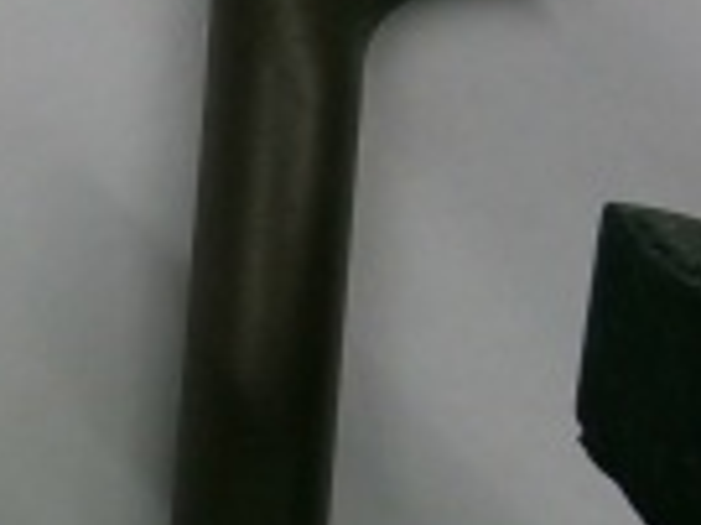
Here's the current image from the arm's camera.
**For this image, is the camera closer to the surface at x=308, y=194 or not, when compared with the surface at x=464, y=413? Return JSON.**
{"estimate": true}

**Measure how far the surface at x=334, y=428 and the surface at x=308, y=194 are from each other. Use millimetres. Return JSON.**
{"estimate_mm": 28}

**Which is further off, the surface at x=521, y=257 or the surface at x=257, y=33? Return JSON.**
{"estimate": "surface at x=521, y=257"}

